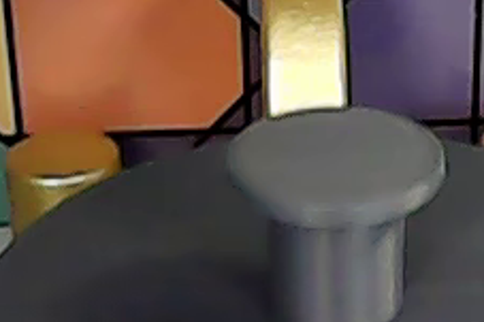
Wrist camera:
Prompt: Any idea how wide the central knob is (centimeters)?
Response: About 2.1 cm, judging by the image.

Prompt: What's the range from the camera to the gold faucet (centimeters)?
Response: 25.8 cm or so.

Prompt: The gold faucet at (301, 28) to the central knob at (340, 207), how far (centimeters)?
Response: Looks like 10.9 cm.

